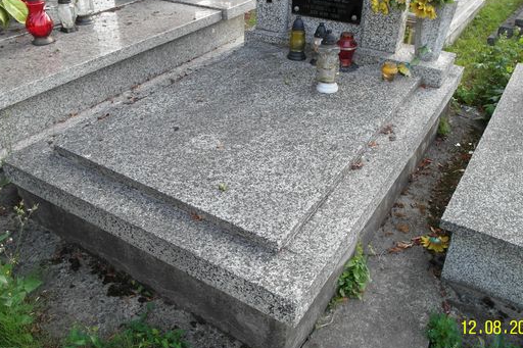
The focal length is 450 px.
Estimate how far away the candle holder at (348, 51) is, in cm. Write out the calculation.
Edge pixels: (346, 31), (349, 70)
Real size ~ 23.3 cm
Size in the image = sqrt((349 - 346)**2 + (70 - 31)**2) = 39 px
Depth = focal length * real size / size in the image = 450 * 23.3 / 39 = 268.8 cm
